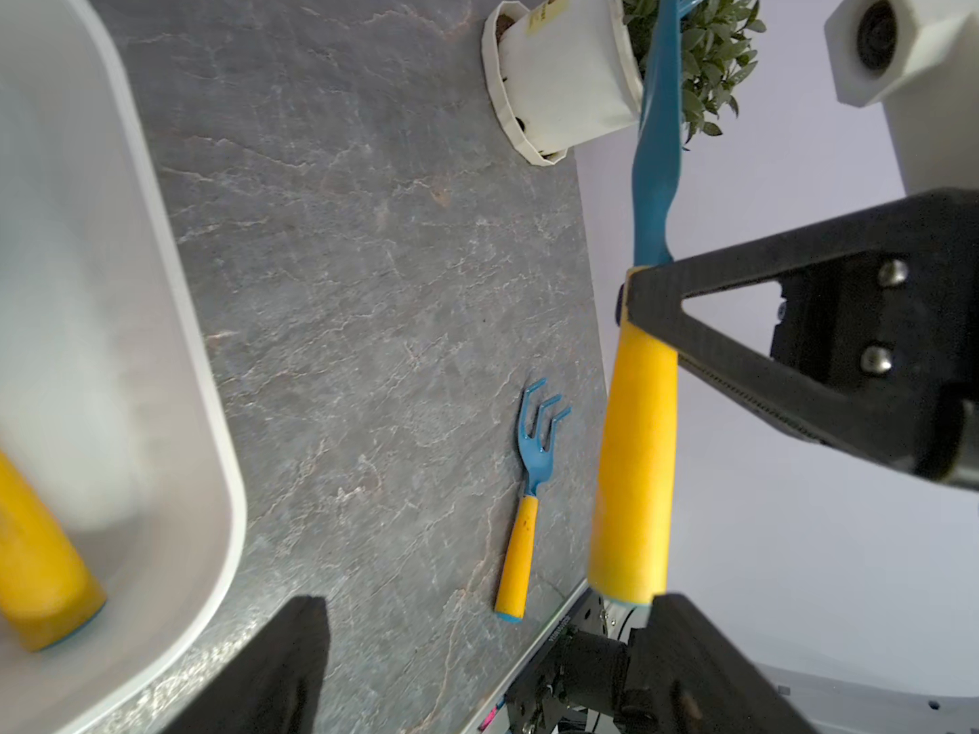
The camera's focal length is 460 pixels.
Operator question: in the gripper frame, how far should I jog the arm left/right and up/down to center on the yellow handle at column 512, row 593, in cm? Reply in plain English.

Move 2.8 cm to the right and 25.7 cm down.

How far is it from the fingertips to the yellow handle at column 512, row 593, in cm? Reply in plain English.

32.9 cm in a straight line.

